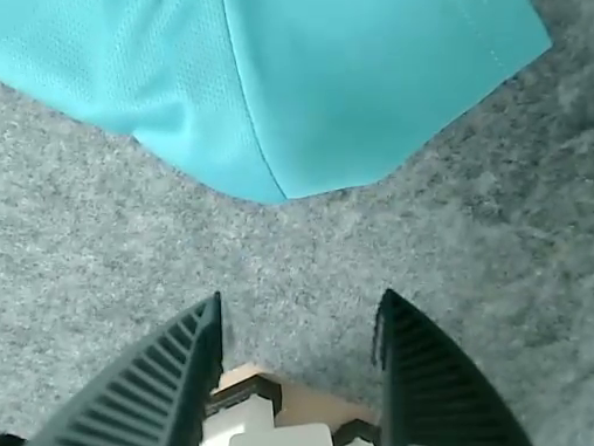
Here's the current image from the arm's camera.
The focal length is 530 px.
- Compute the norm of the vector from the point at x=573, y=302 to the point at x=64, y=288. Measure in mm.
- ~204 mm
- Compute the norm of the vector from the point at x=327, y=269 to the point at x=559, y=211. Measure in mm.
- ~89 mm
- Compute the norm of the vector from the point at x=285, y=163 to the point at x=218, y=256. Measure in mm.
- ~54 mm
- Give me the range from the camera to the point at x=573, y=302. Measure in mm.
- The depth is 224 mm.
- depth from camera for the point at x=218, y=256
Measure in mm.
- About 198 mm from the camera.
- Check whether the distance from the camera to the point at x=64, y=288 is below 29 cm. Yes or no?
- yes
